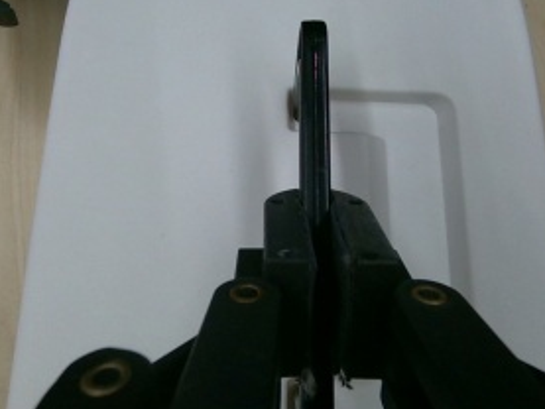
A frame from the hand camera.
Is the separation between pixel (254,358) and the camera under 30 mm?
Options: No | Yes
No
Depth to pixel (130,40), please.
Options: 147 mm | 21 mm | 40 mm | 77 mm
147 mm
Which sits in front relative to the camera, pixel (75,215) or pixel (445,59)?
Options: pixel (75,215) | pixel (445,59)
pixel (75,215)
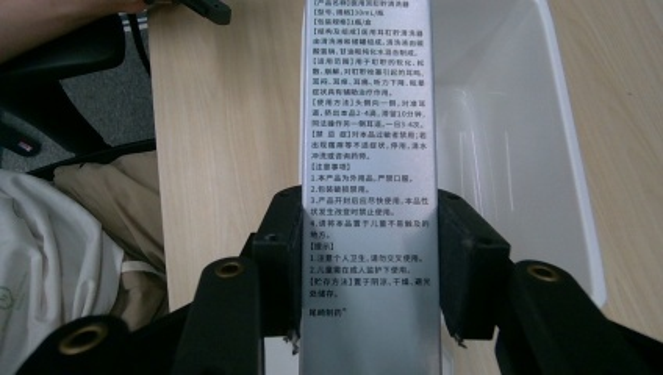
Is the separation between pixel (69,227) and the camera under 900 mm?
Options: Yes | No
Yes
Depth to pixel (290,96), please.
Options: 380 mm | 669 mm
380 mm
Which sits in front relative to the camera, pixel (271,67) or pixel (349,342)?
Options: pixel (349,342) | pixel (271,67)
pixel (349,342)
